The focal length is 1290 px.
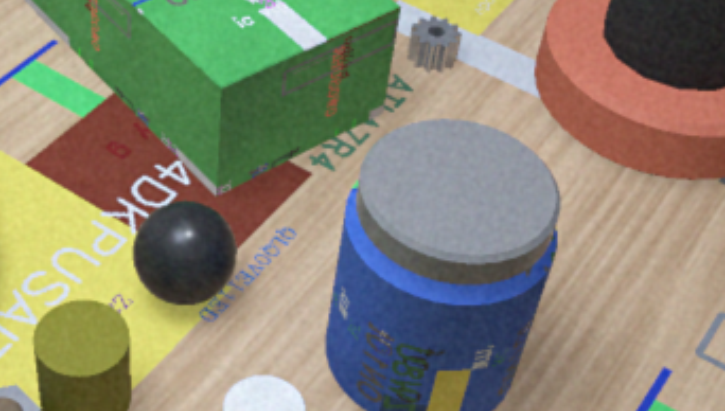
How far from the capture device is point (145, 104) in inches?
23.31

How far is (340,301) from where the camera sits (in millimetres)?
480

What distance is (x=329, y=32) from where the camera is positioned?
0.559 metres

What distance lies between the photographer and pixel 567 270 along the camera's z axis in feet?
1.868
